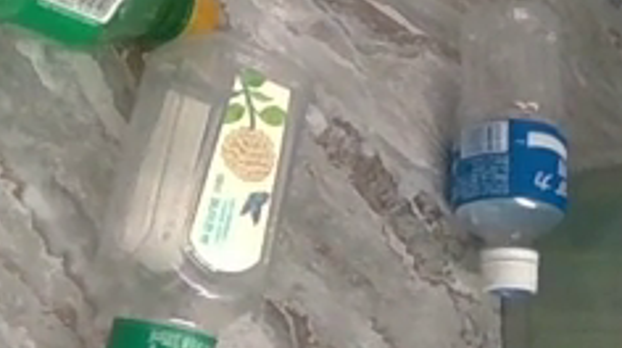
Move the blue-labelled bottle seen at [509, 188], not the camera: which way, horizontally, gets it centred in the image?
left

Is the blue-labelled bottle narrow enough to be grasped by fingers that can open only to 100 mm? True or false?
True.

